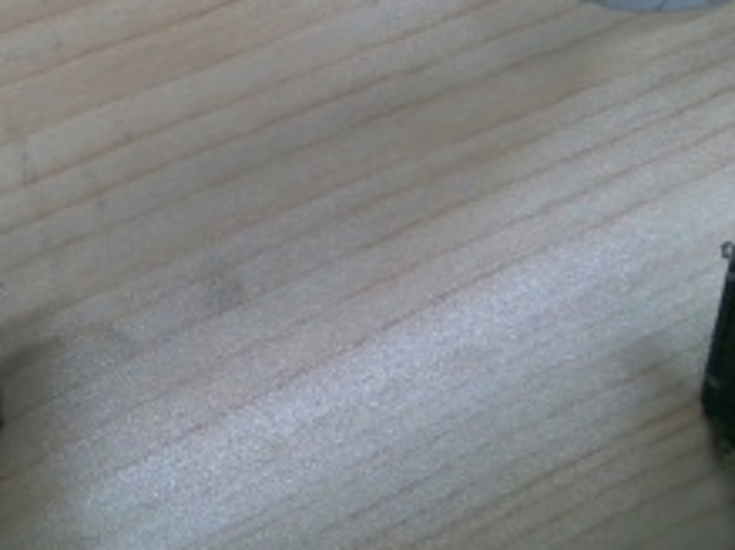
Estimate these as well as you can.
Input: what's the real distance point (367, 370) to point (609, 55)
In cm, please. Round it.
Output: approx. 7cm
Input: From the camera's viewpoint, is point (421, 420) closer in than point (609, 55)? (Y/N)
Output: Y
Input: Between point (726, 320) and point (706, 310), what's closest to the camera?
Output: point (726, 320)
